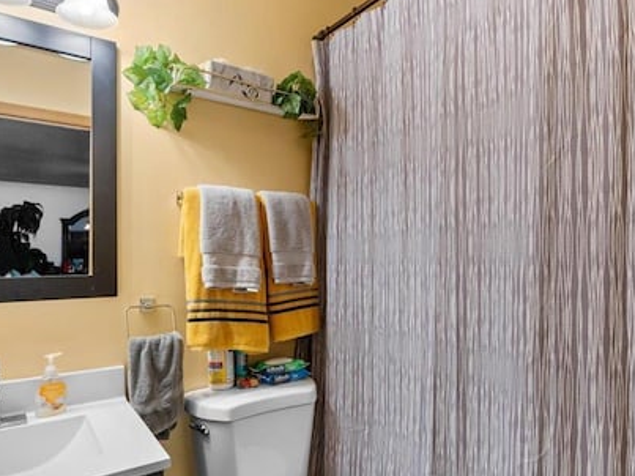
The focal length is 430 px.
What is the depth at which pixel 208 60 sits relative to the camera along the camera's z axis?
60.3 inches

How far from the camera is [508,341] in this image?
3.48 ft

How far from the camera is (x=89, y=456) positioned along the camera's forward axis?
1.02 metres

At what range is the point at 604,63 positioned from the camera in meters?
0.91

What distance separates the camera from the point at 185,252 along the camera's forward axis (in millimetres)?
1401

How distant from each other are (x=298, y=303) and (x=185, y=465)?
2.26 ft

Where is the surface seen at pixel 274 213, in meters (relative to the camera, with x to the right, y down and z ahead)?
(-0.15, -0.08, 1.54)

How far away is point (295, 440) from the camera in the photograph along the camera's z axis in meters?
1.47

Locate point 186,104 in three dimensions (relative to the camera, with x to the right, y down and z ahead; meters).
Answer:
(-0.44, -0.44, 1.44)

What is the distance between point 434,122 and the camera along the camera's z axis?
1280 mm

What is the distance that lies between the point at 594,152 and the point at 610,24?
10.1 inches

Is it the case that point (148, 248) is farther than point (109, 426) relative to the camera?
Yes

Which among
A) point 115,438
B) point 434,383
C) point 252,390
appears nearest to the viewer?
point 115,438

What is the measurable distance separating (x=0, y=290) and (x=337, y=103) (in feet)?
4.13

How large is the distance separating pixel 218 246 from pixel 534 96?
0.98 metres

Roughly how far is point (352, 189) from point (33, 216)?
1.02 meters

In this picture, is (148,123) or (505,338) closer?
(505,338)

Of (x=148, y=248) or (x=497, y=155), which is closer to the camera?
(x=497, y=155)

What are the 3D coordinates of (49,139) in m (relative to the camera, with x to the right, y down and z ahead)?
(-0.79, -0.29, 1.27)

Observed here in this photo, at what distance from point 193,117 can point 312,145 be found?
509 mm

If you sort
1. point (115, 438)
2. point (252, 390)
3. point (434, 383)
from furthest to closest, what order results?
point (252, 390), point (434, 383), point (115, 438)

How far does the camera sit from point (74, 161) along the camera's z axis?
130cm

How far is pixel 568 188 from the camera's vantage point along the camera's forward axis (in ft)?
3.15
